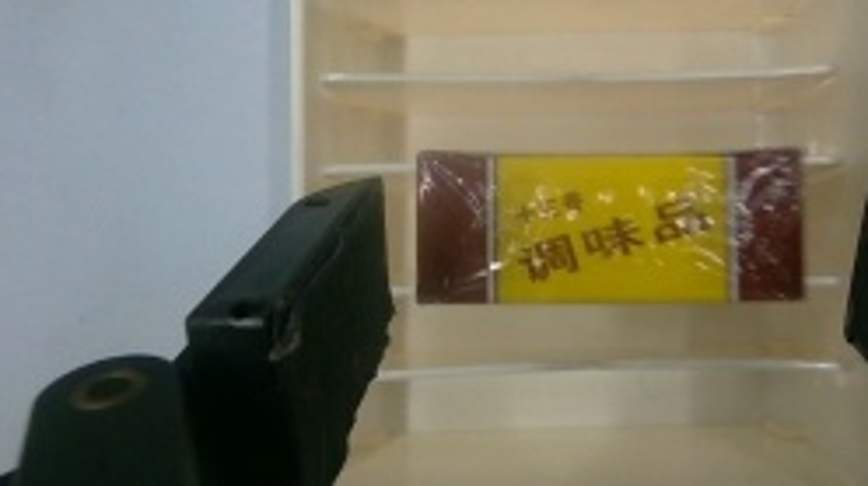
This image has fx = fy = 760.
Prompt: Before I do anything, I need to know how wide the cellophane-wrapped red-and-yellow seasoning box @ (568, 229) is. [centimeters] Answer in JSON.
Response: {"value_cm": 2.2}

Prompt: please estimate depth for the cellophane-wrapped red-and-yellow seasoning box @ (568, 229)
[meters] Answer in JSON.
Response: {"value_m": 0.113}

